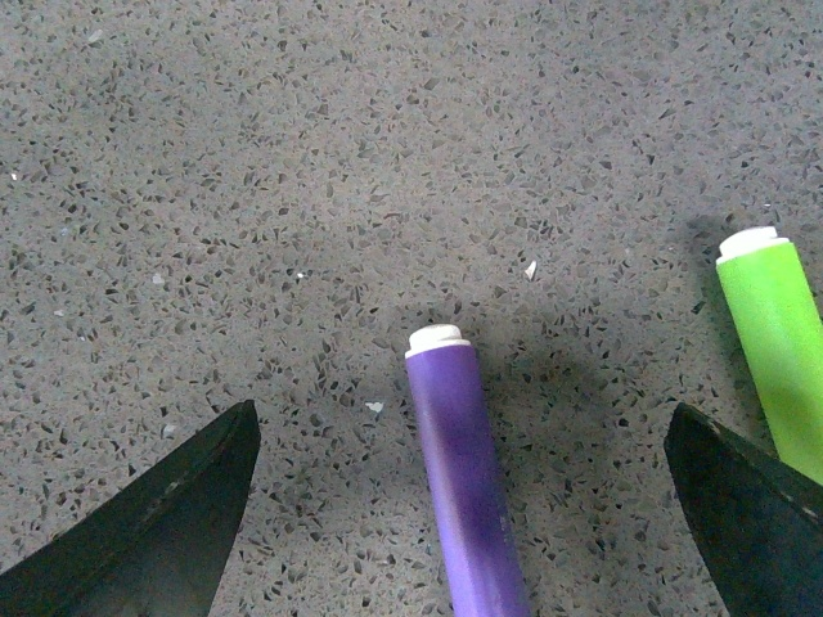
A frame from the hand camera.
the green marker left-right relation to gripper ... Right
gripper line to the green marker, vertical (wrist cam) ... 0.020 metres up
the green marker offset from the fingertips along pointing direction ... 0.022 metres
